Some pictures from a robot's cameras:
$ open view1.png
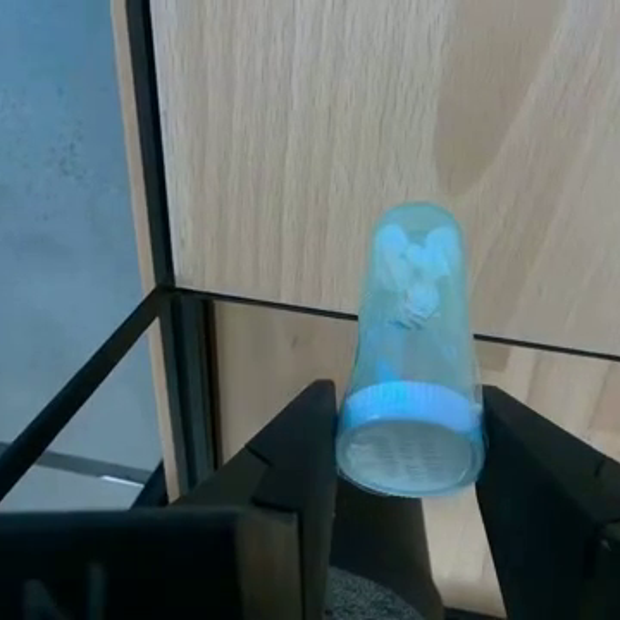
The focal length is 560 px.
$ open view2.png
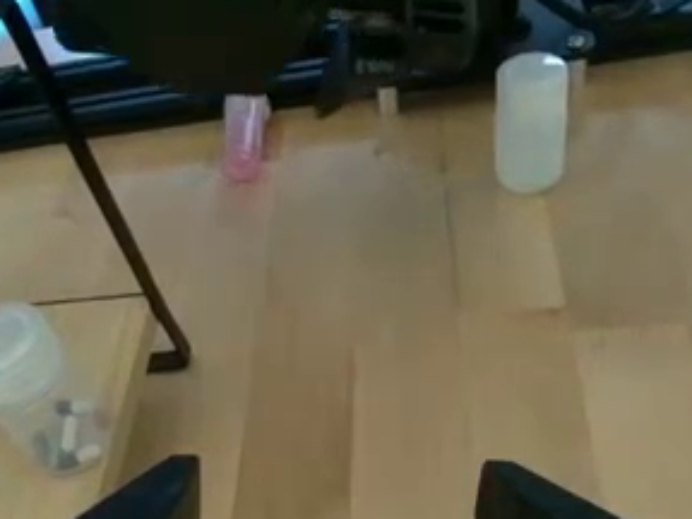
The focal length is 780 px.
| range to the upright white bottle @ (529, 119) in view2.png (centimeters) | 36.2 |
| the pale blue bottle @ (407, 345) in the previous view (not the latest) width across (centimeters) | 2.0 |
